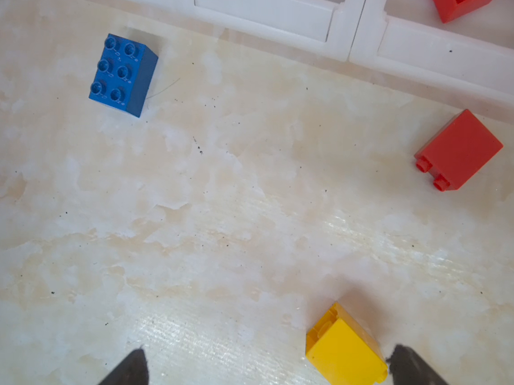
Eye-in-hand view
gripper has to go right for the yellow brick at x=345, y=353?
Yes
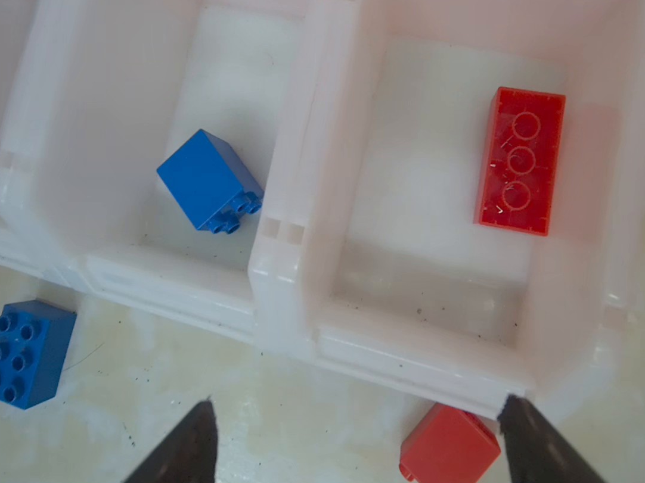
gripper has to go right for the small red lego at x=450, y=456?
Yes
